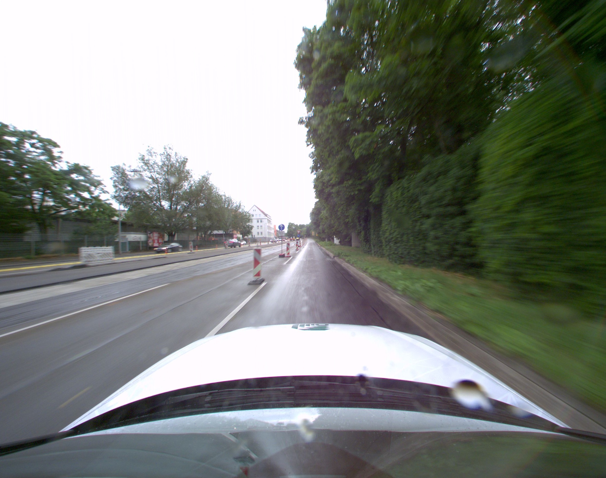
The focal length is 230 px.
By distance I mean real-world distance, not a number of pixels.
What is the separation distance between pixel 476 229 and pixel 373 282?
315 cm

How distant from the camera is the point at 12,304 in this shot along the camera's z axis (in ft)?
18.9

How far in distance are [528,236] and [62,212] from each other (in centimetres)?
3593

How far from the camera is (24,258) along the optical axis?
21.0 meters

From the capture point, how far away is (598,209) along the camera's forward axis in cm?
355

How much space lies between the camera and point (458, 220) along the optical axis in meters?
7.67

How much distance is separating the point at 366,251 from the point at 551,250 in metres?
16.9

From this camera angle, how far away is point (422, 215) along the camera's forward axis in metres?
9.70

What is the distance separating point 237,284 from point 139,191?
151 ft

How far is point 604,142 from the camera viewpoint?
11.6 feet

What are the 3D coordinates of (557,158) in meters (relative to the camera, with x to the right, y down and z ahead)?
(4.32, -1.35, 3.92)

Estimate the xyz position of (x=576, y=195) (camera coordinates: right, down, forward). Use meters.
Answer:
(4.50, -0.70, 3.80)

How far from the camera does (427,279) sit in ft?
22.4

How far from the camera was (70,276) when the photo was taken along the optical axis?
9.29 metres

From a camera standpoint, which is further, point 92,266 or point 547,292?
point 92,266

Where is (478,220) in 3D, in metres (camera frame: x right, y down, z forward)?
(4.08, -0.41, 5.41)

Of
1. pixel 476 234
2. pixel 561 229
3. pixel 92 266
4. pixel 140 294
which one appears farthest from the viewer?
pixel 92 266

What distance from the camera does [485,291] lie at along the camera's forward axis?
566cm

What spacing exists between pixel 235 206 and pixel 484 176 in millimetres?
72471

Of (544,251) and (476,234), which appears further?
(476,234)

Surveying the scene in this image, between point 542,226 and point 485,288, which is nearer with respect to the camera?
point 542,226

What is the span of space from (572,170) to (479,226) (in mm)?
1820

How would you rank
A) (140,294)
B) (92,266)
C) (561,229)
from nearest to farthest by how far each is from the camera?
(561,229), (140,294), (92,266)
